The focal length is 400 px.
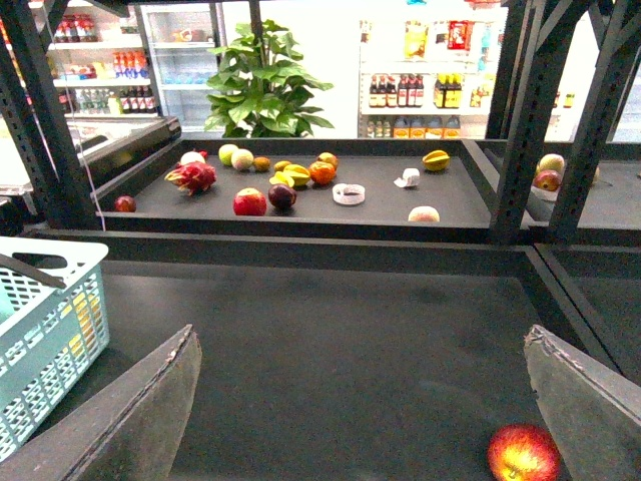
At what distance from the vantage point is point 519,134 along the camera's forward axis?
76.4 centimetres

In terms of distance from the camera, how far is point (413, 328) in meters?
0.744

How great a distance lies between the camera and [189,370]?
0.090 meters

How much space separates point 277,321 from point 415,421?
0.311 m

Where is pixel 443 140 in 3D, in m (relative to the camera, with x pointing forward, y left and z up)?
(1.545, -0.475, 0.406)

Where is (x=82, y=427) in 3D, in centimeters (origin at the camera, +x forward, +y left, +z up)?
(6.4, 3.8, -2.9)

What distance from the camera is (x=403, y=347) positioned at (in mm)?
703

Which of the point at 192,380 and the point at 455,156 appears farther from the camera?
the point at 455,156

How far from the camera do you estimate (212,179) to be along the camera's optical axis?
4.315ft

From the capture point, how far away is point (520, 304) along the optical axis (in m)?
0.790

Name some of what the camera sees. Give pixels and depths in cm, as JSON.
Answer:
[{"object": "red-yellow apple", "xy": [522, 454], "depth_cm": 46.1}]

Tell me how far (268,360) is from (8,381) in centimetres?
35.7

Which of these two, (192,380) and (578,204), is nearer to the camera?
(192,380)

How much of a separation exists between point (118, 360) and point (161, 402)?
2.318 feet

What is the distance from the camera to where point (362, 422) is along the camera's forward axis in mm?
579

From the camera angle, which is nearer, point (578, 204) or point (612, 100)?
point (612, 100)

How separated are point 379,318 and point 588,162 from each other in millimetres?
516

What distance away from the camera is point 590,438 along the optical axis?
79 millimetres
